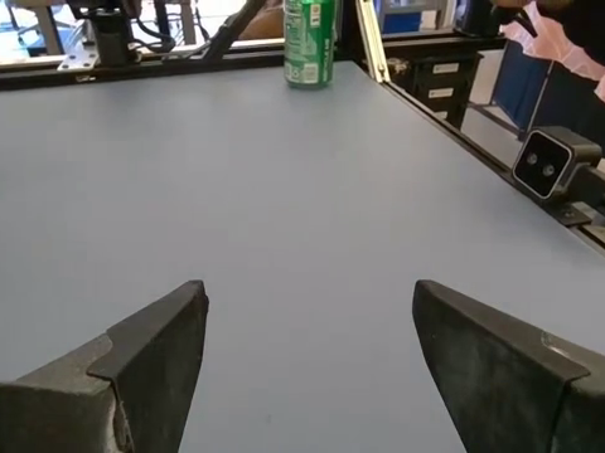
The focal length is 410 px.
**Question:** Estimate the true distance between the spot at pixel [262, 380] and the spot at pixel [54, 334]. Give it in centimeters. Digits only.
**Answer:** 12.4

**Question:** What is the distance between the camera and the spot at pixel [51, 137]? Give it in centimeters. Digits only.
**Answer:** 44.1

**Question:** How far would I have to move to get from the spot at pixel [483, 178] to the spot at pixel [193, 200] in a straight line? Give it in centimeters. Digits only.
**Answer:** 26.5

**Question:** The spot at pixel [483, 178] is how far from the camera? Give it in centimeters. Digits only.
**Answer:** 39.0

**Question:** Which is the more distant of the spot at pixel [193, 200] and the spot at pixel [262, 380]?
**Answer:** spot at pixel [193, 200]

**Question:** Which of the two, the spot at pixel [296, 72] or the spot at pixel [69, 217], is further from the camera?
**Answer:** spot at pixel [296, 72]

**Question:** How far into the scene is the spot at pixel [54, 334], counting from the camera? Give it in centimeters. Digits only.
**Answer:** 22.3

